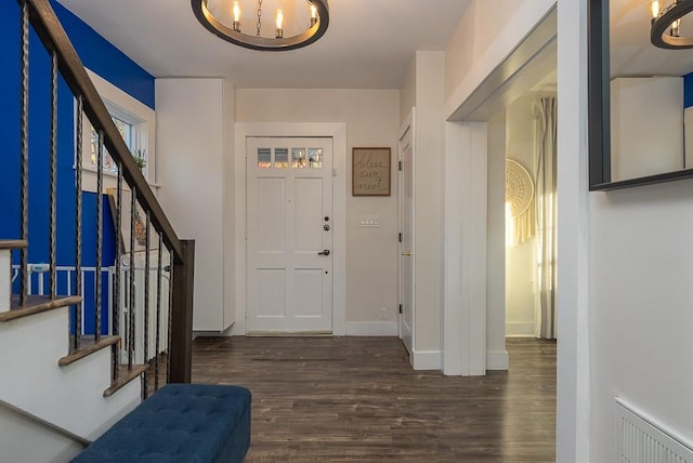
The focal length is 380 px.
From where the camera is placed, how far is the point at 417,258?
3.15 metres

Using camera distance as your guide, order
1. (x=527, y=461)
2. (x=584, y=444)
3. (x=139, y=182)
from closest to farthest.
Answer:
(x=584, y=444) → (x=139, y=182) → (x=527, y=461)

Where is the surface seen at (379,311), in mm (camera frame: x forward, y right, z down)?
(4047, 350, 844)

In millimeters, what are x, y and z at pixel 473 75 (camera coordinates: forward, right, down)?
(2354, 785, -965)

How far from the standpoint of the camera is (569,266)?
1.34 m

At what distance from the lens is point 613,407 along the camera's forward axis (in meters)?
1.17

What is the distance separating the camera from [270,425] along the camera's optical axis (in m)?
2.19

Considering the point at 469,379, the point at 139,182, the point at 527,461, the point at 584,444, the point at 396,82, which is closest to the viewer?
the point at 584,444

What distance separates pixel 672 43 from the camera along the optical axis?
0.93 metres

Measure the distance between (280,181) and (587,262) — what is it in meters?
3.23

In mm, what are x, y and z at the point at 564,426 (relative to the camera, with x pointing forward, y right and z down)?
(1355, 775, 694)

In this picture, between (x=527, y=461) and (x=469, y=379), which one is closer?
(x=527, y=461)

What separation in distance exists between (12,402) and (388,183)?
343cm

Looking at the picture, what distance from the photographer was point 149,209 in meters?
1.66

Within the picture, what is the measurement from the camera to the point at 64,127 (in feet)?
8.42

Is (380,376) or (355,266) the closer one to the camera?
(380,376)

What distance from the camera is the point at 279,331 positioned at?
4.07 metres

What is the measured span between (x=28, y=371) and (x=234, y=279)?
305 cm

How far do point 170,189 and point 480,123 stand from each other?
114 inches

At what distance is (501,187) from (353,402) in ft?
6.65

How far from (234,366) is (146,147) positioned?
2.18 meters

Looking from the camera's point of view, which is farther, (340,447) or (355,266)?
(355,266)

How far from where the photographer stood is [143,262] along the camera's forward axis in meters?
3.22
